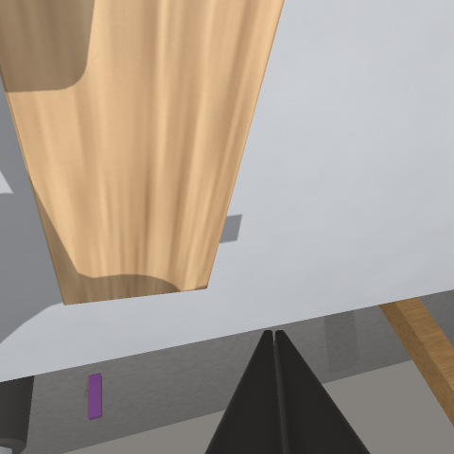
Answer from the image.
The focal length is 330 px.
1. Where does point [329, 142] sit laterally compared with the fingertips, in inches?
right: 1.2
2. Where does the block near [131, 130] sit laterally compared with the fingertips, in inches?
left: 1.4
3. Where does point [359, 132] sit laterally compared with the fingertips, in inches?
right: 1.8
4. Where does point [69, 356] sit laterally compared with the fingertips, in inches?
left: 5.5
5. Check the wrist cam and decide if the hand goes up or down to aim at the block near [131, 130].
up
